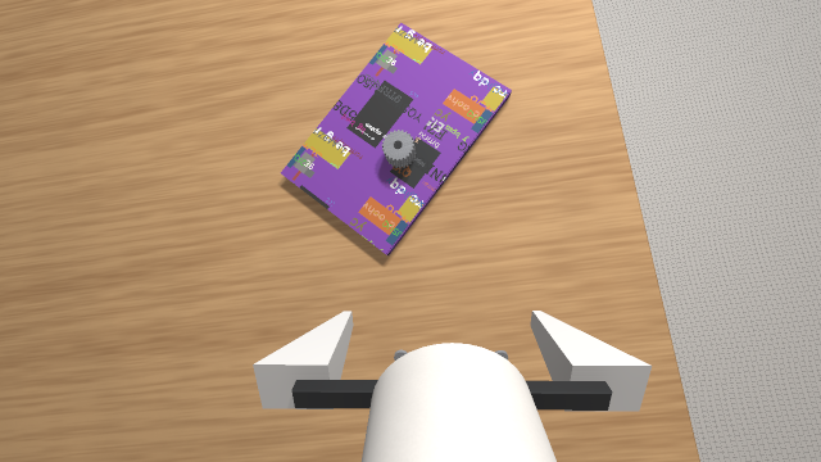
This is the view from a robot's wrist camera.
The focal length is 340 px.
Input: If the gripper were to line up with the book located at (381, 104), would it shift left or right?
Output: Left, no doubt.
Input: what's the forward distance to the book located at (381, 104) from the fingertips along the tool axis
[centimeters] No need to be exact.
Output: Around 18 cm to go.
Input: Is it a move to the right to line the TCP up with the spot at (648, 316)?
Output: yes
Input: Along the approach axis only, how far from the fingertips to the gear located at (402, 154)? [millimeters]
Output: 133 mm.
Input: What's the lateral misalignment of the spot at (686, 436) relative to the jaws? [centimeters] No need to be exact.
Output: I'd say 19 cm to the right.
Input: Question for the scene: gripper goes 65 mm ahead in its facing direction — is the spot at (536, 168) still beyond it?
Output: yes
